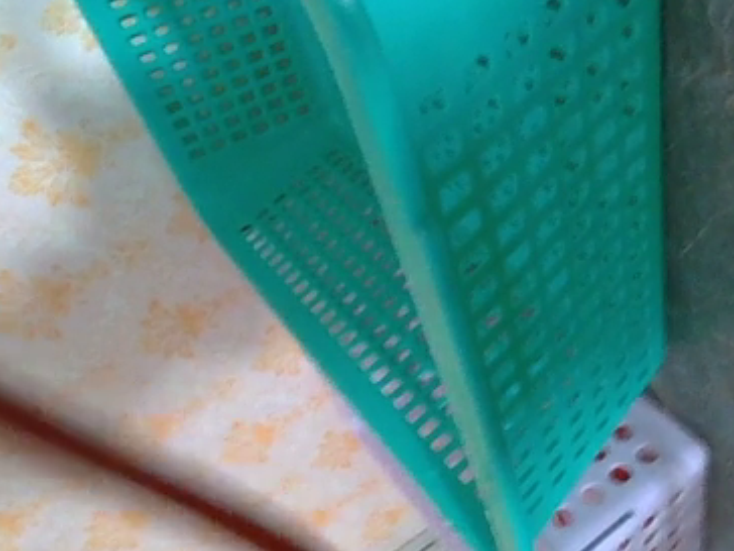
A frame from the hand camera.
(1) What's the depth of the teal basket @ (462, 168) in this frame (centimetres)? A rough figure will do.
Solution: 16 cm
(2) Need depth of pixel (353, 334) from the camera. Use centimetres. A rough figure will do.
Solution: 40 cm
(3) Would you say pixel (569, 103) is behind pixel (678, 547), depth-wise, from the camera's view?
Solution: No
